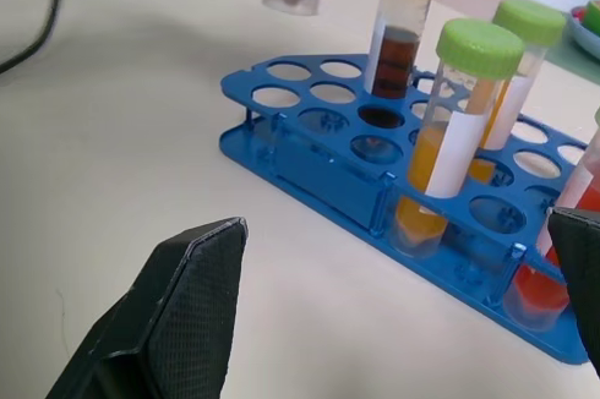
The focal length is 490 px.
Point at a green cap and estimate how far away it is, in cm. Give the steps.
Pixel: (476, 47)
Opposite edges: (440, 34), (518, 63)
Span in pixels = √((518 − 440)² + (63 − 34)²) = 83 px
Physical span ≈ 3.3 cm
Distance from the camera = focal length × physical span / span in pixels = 490 × 3.3 / 83 = 19.5 cm
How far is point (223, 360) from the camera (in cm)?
8.6
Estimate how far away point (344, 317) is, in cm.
22.5
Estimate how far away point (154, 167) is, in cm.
27.6
